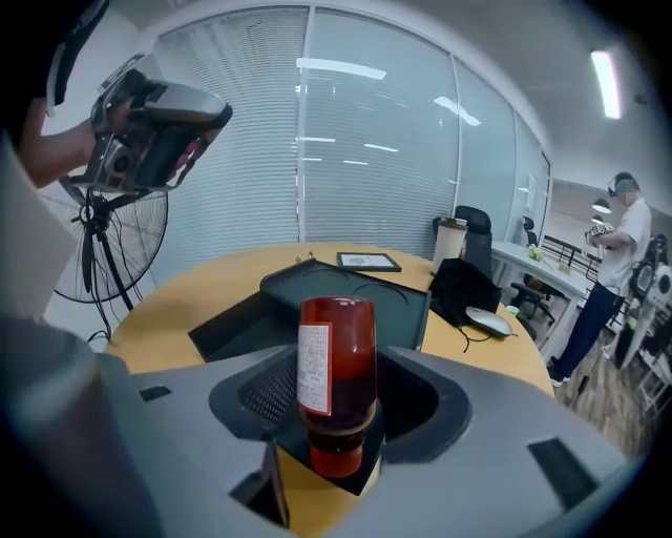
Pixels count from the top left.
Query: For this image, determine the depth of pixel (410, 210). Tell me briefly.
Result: Pixel (410, 210) sits about 94.3 cm away.
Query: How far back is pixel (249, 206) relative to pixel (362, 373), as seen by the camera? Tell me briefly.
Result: My estimate is 64.9 cm.
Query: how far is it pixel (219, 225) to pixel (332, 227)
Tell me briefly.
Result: ~62.5 cm
